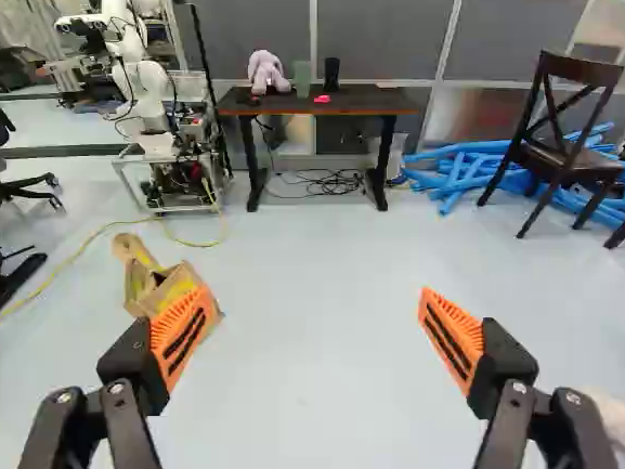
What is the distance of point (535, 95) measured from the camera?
1291mm

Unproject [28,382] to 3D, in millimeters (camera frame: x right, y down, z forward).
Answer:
(-1042, 545, 902)

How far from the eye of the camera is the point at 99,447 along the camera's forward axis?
765 millimetres

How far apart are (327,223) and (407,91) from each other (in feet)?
3.518

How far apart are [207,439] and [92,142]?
3253 millimetres

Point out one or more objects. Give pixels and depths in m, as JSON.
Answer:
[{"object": "bag", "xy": [159, 283], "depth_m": 0.927}, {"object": "dark table", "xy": [364, 104], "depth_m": 1.373}]

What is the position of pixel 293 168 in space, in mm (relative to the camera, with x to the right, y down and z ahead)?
(-158, -532, 2114)

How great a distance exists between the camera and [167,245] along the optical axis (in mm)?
1479

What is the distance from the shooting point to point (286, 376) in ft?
3.053

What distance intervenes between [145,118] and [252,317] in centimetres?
110.6

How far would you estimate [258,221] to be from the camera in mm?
1647

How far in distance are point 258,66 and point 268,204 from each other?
808 millimetres

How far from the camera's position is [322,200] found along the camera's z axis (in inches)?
72.02

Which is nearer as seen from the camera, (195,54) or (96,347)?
(96,347)

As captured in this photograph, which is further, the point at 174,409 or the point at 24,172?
the point at 24,172

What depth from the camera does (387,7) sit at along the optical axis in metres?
1.487

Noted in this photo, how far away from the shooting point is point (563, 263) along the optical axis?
1378mm

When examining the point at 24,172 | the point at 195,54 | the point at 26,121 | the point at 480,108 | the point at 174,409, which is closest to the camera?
the point at 174,409
